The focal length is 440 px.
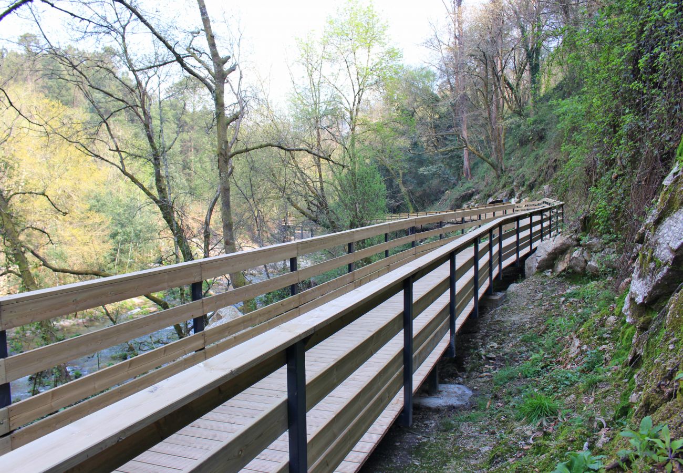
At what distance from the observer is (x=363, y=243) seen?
42.9 ft

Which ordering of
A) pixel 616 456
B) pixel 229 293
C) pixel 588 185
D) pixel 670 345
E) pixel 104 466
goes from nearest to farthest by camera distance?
1. pixel 104 466
2. pixel 616 456
3. pixel 670 345
4. pixel 229 293
5. pixel 588 185

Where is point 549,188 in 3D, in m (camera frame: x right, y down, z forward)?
(10.11, -2.34, 21.52)

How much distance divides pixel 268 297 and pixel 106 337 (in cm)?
733

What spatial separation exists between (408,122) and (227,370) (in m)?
32.4

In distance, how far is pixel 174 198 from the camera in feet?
39.4

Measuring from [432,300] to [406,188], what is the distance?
31.8 meters

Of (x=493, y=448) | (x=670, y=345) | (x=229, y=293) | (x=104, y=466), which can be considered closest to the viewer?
(x=104, y=466)

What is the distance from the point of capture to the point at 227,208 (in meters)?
12.4

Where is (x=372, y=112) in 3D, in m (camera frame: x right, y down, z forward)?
(1.77, -7.05, 25.11)

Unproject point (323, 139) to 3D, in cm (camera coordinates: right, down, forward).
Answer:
(-76, -420, 1905)

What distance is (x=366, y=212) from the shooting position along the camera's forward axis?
49.6ft

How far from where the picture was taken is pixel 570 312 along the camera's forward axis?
5754 millimetres

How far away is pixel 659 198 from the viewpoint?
3984 millimetres

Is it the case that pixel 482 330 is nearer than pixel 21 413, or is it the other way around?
pixel 21 413

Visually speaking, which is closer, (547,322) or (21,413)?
(21,413)

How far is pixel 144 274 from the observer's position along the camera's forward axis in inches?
129

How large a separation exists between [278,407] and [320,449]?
64cm

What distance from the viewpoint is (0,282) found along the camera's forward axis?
1237 centimetres

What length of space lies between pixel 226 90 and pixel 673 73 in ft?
40.2

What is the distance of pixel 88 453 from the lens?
0.82m

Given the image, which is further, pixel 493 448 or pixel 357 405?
pixel 493 448

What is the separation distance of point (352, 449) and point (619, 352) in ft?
7.67
